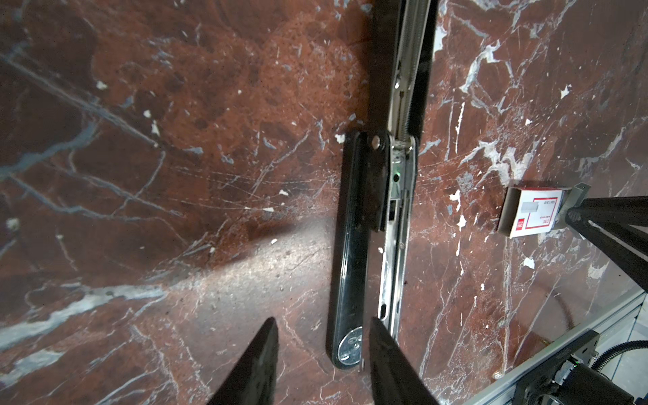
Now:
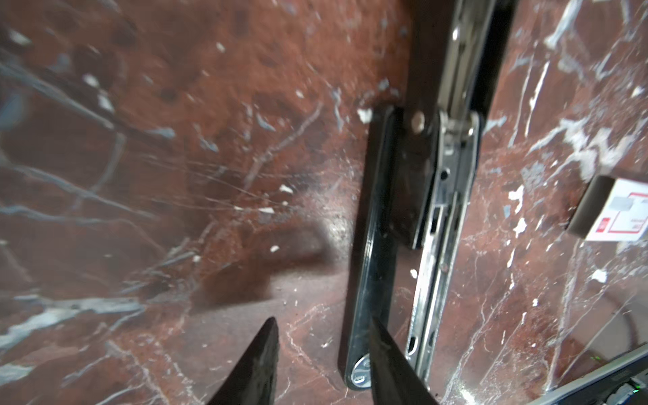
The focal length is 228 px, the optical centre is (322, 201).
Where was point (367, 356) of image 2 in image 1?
[350, 334]
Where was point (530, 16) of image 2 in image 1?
[447, 73]
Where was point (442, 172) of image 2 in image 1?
[394, 175]
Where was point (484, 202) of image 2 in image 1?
[432, 202]
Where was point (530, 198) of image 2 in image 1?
[466, 200]
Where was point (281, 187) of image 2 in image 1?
[280, 192]
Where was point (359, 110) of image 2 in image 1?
[336, 135]
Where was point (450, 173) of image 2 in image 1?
[400, 176]
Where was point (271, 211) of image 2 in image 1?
[272, 210]
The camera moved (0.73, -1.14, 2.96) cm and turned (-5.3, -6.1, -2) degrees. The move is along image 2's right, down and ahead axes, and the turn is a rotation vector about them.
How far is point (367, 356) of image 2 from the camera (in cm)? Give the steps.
In image 1: (350, 334)
Lens distortion: small, but non-square pixels can throw off triangulation
Depth by eye ≈ 12.7 cm
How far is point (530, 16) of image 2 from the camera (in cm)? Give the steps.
In image 1: (447, 73)
Lens distortion: small, but non-square pixels can throw off triangulation
Depth by eye ≈ 9.7 cm
